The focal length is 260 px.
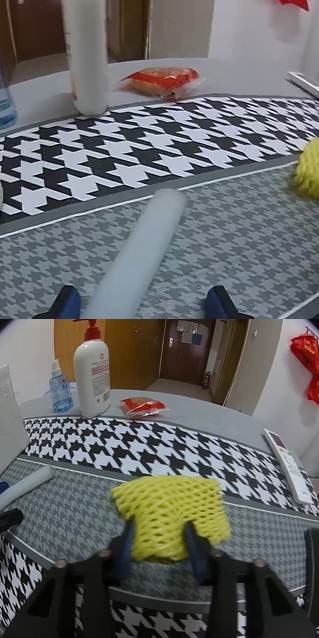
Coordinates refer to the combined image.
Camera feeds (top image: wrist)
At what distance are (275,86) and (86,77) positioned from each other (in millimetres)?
299

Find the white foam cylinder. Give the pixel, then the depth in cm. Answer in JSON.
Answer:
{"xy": [132, 276], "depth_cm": 11.4}

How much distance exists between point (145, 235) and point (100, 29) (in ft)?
0.578

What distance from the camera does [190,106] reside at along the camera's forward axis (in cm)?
27.6

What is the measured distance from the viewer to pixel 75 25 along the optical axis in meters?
0.192

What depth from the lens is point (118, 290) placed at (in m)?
0.106

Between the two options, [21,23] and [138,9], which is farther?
[21,23]

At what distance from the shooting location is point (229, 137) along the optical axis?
23.5 cm

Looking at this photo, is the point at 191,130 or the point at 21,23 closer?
the point at 191,130

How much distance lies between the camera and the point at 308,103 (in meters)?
0.350

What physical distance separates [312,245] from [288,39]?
162.0cm

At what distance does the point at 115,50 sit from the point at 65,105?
9.341 ft

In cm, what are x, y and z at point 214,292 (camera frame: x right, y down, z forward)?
(2.5, 5.7, 10.1)

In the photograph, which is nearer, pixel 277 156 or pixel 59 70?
pixel 277 156

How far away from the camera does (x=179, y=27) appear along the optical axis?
4.802 ft

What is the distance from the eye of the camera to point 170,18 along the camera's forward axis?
5.004 ft

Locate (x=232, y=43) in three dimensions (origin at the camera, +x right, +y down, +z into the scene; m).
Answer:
(0.386, -0.645, 1.265)

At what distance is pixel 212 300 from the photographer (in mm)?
101
